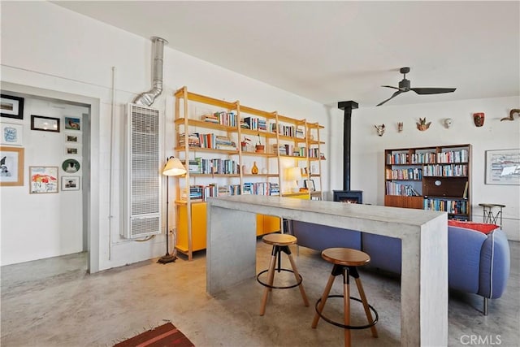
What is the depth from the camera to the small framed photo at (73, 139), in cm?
377.4
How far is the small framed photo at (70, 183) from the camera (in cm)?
374.0
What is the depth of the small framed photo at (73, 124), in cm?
376.8
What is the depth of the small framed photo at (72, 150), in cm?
378.1
